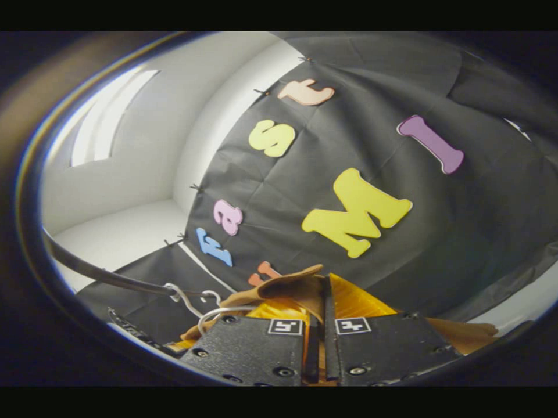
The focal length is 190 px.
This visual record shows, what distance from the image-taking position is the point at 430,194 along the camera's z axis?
0.523m

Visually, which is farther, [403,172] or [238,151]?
[238,151]

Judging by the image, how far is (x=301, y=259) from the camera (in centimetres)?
98.9

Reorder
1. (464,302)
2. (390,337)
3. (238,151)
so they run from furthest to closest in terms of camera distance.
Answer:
(238,151), (464,302), (390,337)

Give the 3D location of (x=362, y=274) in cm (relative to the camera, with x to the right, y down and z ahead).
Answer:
(38.9, 34.8, 78.5)

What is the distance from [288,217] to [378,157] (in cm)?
54.5

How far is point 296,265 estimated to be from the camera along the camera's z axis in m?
1.031

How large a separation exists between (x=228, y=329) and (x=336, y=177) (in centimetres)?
74.4

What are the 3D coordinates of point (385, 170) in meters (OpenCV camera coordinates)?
(0.375, -0.170, 0.606)

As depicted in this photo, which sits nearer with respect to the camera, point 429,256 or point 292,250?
point 429,256

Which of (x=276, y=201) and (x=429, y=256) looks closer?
(x=429, y=256)

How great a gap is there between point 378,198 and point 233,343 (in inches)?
28.41

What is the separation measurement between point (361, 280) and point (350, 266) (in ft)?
0.338

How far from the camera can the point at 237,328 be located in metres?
0.070

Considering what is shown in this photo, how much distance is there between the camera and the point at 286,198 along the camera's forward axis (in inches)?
36.87

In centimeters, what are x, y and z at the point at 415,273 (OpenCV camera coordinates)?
(58.5, 31.1, 63.1)

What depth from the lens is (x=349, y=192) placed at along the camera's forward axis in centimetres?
71.8

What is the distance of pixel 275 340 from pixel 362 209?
0.727m

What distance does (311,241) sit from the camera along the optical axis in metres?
0.918

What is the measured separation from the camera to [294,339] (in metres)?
0.060

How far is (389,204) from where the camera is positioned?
62.9 centimetres

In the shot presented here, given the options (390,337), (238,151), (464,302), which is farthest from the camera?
(238,151)
